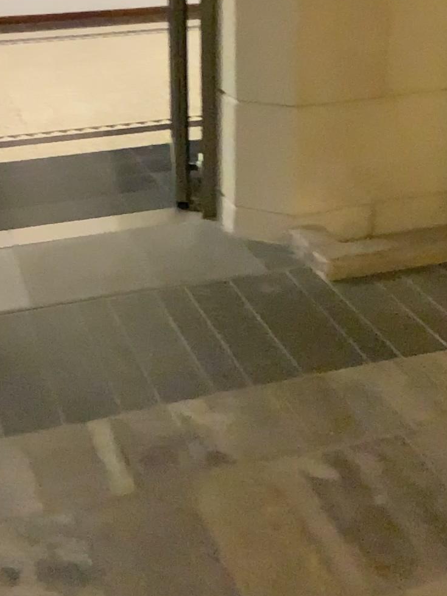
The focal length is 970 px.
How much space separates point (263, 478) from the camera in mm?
2302

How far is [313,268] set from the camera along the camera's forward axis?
3243mm

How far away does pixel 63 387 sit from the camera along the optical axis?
2621mm

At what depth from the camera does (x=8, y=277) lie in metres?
3.18

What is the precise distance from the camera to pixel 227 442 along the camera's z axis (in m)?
2.42

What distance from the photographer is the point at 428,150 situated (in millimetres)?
3477

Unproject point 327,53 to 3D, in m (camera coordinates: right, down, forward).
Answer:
(0.35, -0.81, 3.17)

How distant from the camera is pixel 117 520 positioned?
2.17 meters

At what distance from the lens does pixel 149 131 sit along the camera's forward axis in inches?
182

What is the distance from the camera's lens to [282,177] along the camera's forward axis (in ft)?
10.9

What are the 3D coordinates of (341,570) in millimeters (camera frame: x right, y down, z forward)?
(239, 546, 2050)

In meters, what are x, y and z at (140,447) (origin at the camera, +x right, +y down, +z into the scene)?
(-0.20, 0.36, 2.40)
